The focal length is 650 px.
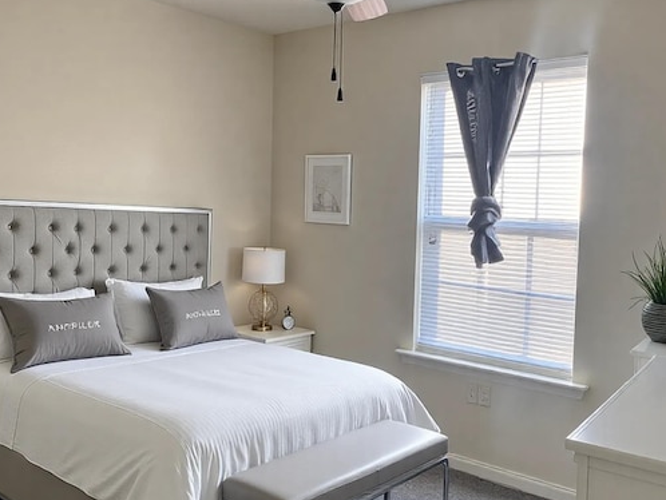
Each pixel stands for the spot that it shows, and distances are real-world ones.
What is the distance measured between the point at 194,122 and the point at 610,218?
259 centimetres

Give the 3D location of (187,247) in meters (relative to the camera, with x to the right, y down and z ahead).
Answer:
(-0.93, -0.01, 4.22)

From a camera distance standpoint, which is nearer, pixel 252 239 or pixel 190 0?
pixel 190 0

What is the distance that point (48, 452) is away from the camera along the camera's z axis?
8.63ft

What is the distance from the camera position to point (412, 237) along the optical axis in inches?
155

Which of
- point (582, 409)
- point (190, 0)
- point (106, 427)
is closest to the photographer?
point (106, 427)

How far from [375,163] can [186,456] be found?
2.35 meters

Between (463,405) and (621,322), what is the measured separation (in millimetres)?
1019

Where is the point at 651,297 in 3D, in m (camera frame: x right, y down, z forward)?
(1.40, 0.21, 2.83)

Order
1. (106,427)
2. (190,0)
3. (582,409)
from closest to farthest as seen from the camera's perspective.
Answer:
(106,427) → (582,409) → (190,0)

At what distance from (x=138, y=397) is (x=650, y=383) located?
1.84 m

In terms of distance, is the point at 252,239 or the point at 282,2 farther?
the point at 252,239

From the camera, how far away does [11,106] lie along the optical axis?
3.42 m

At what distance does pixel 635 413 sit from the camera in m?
1.48

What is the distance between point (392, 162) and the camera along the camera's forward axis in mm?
3989

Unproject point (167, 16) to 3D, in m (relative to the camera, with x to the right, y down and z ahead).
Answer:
(-1.02, -1.44, 4.06)

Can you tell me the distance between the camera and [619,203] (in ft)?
10.4

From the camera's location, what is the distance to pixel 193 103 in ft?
13.9

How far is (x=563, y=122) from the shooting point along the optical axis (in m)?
3.35

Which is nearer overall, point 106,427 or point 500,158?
point 106,427

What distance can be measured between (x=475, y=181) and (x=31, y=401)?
94.0 inches

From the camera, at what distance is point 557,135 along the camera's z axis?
133 inches

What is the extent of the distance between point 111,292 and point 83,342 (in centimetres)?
56
